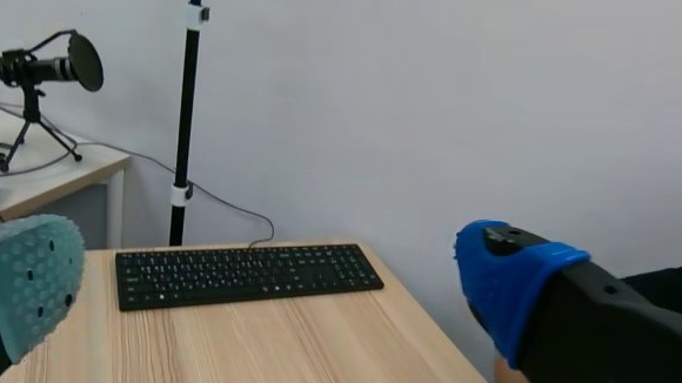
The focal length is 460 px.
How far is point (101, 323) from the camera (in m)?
0.578
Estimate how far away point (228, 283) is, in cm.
68.1
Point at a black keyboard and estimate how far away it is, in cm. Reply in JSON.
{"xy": [155, 280], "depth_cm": 64.9}
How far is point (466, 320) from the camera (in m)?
0.865
